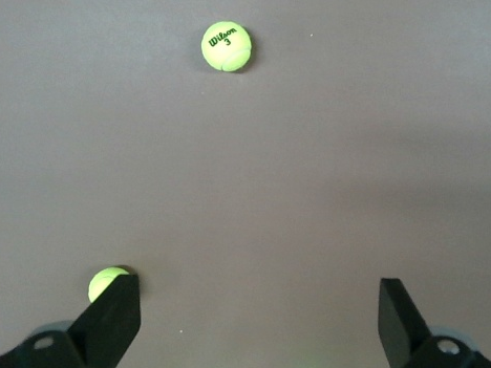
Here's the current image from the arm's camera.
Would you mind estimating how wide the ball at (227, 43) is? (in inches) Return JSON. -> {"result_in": 2.6}
